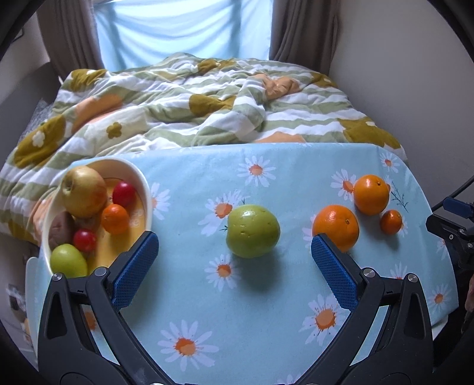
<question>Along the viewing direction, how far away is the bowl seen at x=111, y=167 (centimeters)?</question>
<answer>approx. 22.0 cm</answer>
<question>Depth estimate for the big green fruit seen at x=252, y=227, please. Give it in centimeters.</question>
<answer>approx. 15.7 cm</answer>
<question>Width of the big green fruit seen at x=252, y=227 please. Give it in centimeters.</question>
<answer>approx. 5.1 cm</answer>
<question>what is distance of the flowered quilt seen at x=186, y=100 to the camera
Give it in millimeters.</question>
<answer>approx. 595 mm</answer>
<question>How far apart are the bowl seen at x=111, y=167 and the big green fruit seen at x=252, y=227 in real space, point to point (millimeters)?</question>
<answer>approx. 214 mm</answer>
